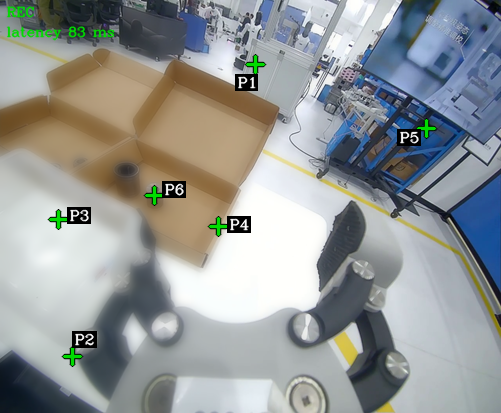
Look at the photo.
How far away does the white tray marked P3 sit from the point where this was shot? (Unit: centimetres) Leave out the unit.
36.0
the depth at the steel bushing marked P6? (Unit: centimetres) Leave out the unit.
41.4
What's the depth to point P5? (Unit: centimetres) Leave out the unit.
186.0
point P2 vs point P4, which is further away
point P4
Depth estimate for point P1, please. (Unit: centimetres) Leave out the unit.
242.4
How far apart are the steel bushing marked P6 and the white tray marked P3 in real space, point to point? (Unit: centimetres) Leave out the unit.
19.1
